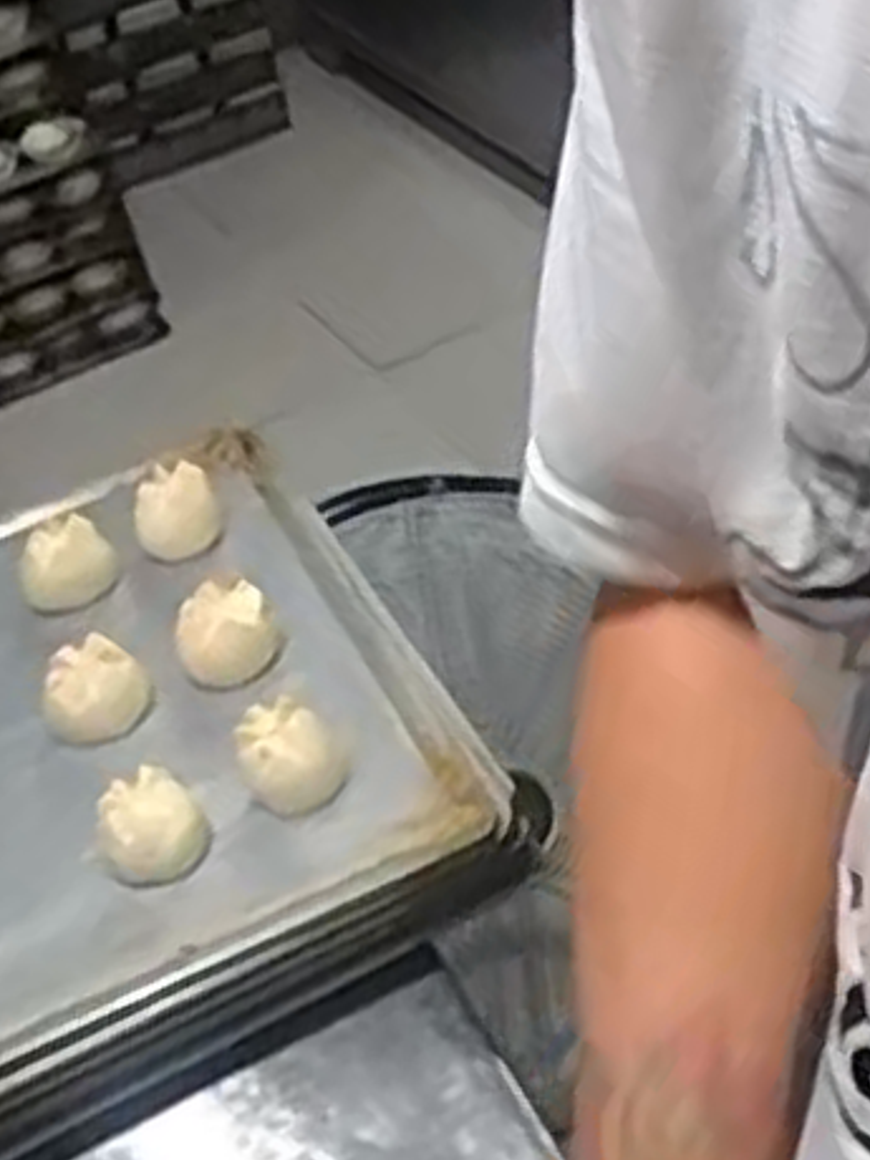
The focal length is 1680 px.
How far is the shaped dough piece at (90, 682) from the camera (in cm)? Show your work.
Edges: (94, 632), (94, 746)
Actual size ≈ 4.9 cm
Size in pixels = 746 − 632 = 114 px
Distance = focal length × actual size / size in pixels = 1680 × 4.9 / 114 = 72.2 cm
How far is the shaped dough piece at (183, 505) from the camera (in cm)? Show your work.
Edges: (178, 458), (178, 564)
Actual size ≈ 5.0 cm
Size in pixels = 564 − 458 = 106 px
Distance = focal length × actual size / size in pixels = 1680 × 5.0 / 106 = 79.2 cm
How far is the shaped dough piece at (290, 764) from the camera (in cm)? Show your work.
Edges: (260, 702), (315, 812)
Actual size ≈ 5.0 cm
Size in pixels = √((315 − 260)² + (812 − 702)²) = 123 px
Distance = focal length × actual size / size in pixels = 1680 × 5.0 / 123 = 68.3 cm
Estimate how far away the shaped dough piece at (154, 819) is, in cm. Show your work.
Edges: (149, 764), (149, 888)
Actual size ≈ 4.8 cm
Size in pixels = 888 − 764 = 124 px
Distance = focal length × actual size / size in pixels = 1680 × 4.8 / 124 = 65.0 cm
